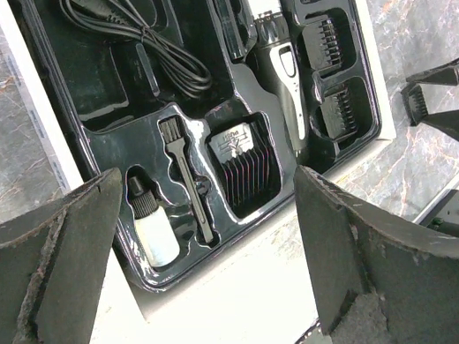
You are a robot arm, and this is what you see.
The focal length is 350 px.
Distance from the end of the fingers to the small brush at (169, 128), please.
2.4 in away.

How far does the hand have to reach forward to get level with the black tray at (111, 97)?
Looks like 3.0 in.

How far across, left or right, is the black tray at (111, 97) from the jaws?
About 2.4 in to the left.

